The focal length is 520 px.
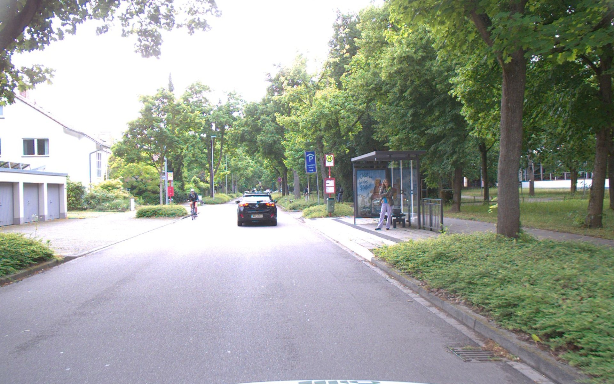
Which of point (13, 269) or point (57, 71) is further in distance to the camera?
point (57, 71)

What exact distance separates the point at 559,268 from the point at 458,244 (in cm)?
281

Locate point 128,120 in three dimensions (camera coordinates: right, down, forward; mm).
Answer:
(-12333, -4351, 34664)

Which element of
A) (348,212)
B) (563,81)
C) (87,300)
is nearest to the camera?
(87,300)

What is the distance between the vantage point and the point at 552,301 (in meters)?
5.07

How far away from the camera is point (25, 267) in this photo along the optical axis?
34.7ft

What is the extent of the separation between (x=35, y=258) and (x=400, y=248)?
7.74 meters

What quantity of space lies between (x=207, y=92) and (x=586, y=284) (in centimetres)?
6839

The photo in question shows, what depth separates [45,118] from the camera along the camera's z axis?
133ft

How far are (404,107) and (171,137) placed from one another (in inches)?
607

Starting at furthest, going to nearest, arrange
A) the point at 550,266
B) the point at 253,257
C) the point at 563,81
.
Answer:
the point at 563,81 → the point at 253,257 → the point at 550,266

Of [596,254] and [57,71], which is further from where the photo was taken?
[57,71]

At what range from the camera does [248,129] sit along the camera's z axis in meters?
51.0

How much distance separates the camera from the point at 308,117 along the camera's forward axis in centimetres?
2767

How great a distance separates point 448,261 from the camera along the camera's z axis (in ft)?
25.4

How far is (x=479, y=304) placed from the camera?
6.36 meters

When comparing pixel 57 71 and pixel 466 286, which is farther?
pixel 57 71

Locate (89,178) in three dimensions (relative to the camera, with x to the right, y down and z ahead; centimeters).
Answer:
(-1936, -87, 4489)

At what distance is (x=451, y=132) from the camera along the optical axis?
78.4 ft

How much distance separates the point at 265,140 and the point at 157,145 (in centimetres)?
1553

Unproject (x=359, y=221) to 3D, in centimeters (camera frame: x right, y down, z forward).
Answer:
(198, 128, 2143)

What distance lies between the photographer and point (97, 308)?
7027 mm

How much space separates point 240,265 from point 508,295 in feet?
20.2
